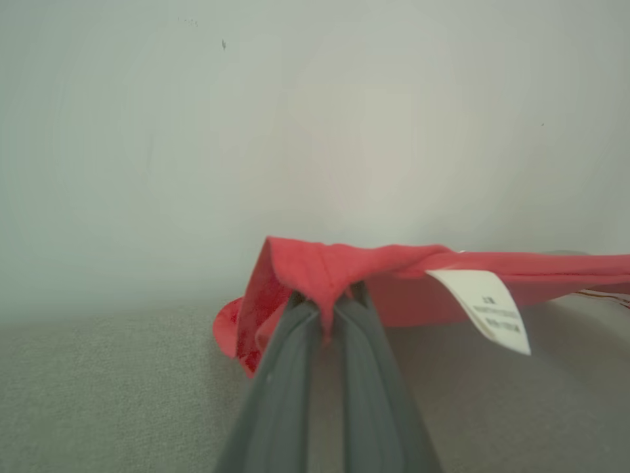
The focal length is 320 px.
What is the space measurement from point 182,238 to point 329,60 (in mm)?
308

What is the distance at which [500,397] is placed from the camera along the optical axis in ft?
0.864

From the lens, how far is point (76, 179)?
1.237ft

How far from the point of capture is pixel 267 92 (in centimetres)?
40.8

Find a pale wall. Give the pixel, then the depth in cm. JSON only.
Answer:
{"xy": [231, 131], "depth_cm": 41.4}

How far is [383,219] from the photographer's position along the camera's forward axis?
55.3cm

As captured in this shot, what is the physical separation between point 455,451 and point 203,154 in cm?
40.7

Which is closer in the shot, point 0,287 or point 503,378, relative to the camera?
point 503,378

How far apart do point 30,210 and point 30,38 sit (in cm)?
18.4

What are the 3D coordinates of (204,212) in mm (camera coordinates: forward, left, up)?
(445, 151, 33)

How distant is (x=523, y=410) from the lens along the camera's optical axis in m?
0.253

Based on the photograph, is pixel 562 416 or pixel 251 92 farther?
pixel 251 92

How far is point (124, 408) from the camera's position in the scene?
0.221 metres

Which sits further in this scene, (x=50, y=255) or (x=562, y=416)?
(x=50, y=255)

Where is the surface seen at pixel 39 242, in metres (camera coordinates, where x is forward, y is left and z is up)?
(0.389, 0.339, -0.007)

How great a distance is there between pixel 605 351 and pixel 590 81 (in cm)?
52.8

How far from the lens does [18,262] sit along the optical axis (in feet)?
1.276

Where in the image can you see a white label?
(484, 309)

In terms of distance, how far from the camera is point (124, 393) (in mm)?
233
